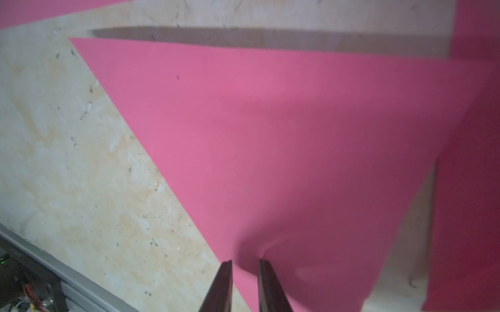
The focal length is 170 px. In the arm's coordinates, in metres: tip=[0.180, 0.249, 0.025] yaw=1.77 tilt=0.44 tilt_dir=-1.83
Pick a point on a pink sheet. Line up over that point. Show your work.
Pink sheet: pixel (292, 144)
Going straight down, the gripper lands at: (254, 250)
Error right in the picture ≈ 0.018 m
Error up in the picture ≈ 0.062 m
Picture right, in the arm's axes = (cos(yaw), sin(yaw)) = (cos(1.77), sin(1.77)) = (-0.198, 0.980)
Picture up, in the arm's axes = (-sin(yaw), cos(yaw)) = (-0.980, -0.198)
Move = error right * picture right + error up * picture up = 0.018 * (-0.198, 0.980) + 0.062 * (-0.980, -0.198) = (-0.064, 0.005) m
Target = tip + move = (0.180, 0.249) + (-0.064, 0.005) = (0.116, 0.254) m
Length of the move = sqrt((-0.064)^2 + 0.005^2) = 0.064 m
Lined up before moving (within 0.02 m)? 0.064 >= 0.02, so no
